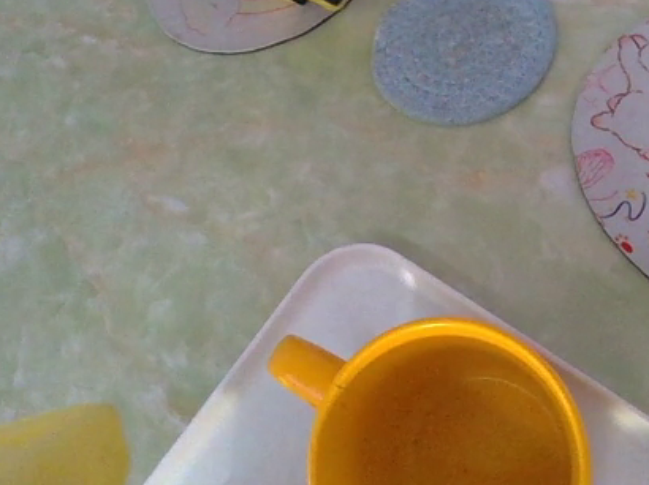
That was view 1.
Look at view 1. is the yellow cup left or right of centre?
Right
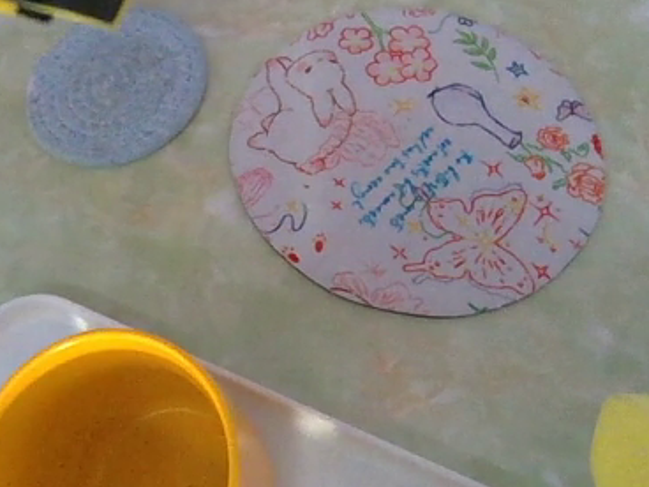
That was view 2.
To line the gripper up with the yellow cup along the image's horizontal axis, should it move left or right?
Left
